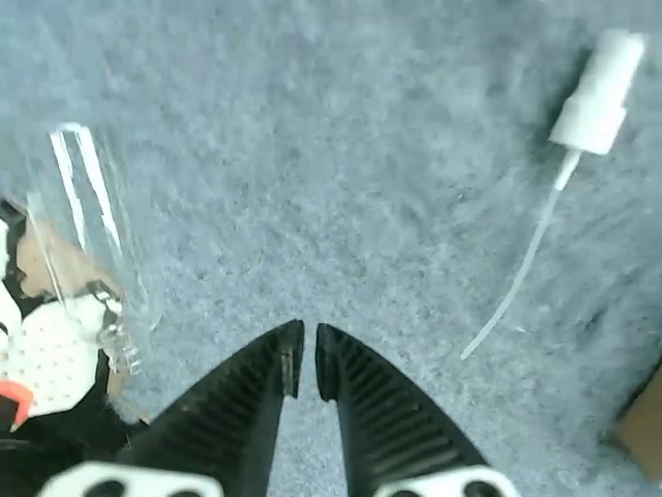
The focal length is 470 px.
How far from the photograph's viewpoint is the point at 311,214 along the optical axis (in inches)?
8.34

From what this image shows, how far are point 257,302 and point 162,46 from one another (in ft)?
0.392

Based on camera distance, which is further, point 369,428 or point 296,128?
point 296,128

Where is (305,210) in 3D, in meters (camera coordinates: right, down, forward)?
(-0.017, -0.017, 0.211)

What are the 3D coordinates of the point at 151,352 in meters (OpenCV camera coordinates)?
(-0.099, 0.053, 0.241)

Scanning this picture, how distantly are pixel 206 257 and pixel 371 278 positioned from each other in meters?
0.079

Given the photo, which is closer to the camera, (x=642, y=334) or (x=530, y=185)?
(x=530, y=185)

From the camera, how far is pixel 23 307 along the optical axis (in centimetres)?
22.2

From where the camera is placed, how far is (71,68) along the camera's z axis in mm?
190

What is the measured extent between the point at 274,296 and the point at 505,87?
139 millimetres

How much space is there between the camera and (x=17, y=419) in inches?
9.08

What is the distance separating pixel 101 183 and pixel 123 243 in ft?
0.095

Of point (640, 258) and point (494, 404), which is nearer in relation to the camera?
point (640, 258)

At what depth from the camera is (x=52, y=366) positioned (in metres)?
0.226

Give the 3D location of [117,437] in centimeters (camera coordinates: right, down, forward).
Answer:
(-12.2, 10.2, 25.4)

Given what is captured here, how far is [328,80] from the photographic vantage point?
0.190 metres

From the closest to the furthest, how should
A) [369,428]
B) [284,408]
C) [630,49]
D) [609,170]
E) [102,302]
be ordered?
[369,428], [630,49], [609,170], [102,302], [284,408]

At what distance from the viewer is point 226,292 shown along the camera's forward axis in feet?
0.748

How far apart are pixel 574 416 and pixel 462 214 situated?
0.131 meters

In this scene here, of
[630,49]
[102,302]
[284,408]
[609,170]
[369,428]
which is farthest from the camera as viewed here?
[284,408]

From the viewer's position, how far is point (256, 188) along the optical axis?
0.207 m

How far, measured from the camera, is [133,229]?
0.216 meters
